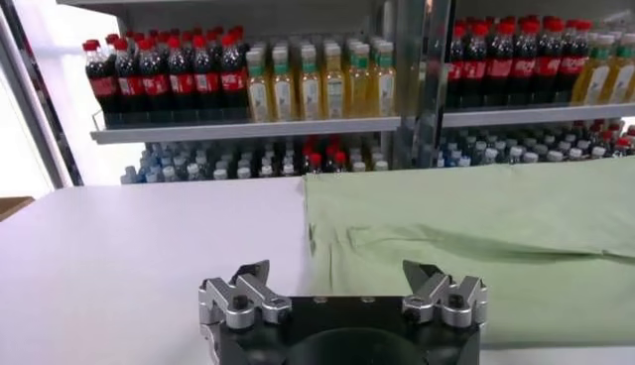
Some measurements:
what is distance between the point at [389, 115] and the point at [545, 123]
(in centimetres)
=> 71.2 centimeters.
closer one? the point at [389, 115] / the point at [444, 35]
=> The point at [444, 35].
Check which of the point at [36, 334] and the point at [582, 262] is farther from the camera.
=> The point at [582, 262].
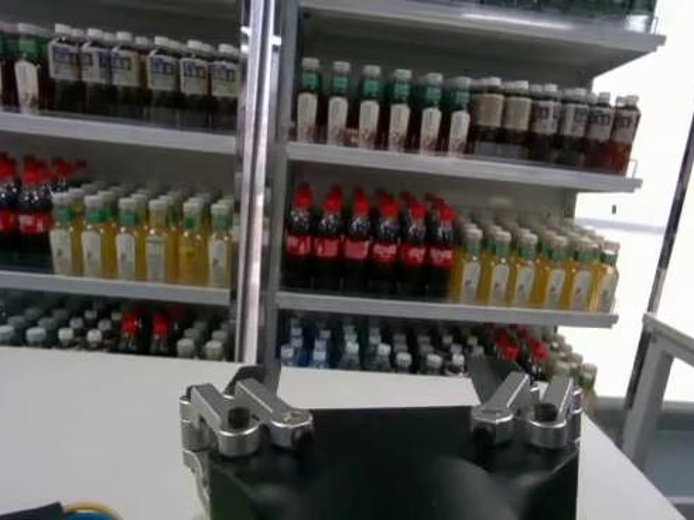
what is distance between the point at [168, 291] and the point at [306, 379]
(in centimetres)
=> 64.6 centimeters.
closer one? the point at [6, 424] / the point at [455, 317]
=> The point at [6, 424].
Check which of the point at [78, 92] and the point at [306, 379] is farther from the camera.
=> The point at [78, 92].
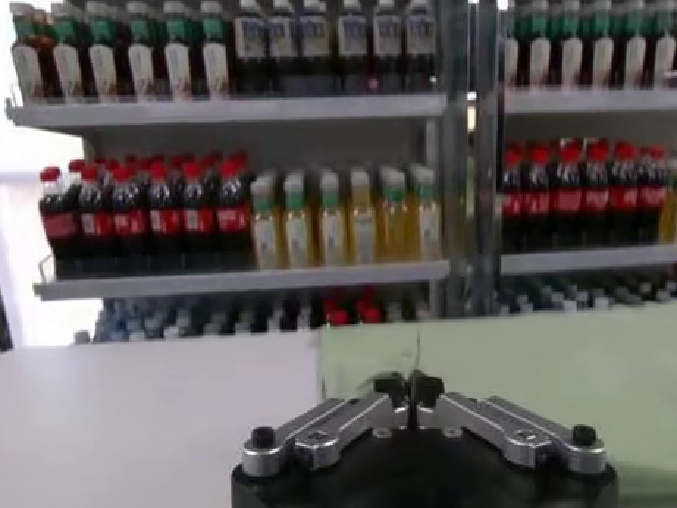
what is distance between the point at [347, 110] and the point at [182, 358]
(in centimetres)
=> 68.2 centimeters.
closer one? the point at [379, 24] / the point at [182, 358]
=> The point at [182, 358].
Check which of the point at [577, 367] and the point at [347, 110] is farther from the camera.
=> The point at [347, 110].
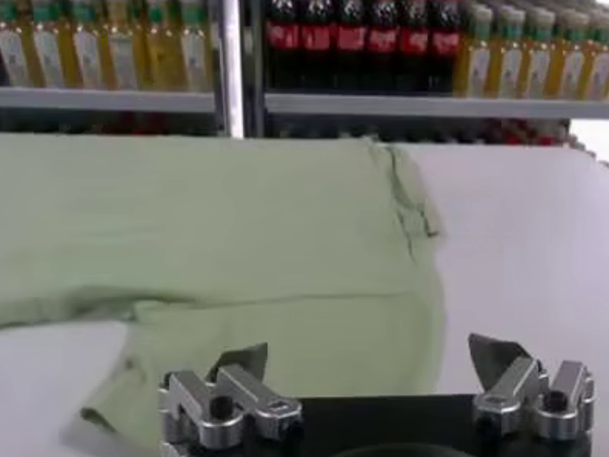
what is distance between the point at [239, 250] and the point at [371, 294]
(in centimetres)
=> 10.4 centimeters.
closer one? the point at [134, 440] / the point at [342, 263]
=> The point at [134, 440].
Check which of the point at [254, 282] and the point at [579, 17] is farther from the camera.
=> The point at [579, 17].
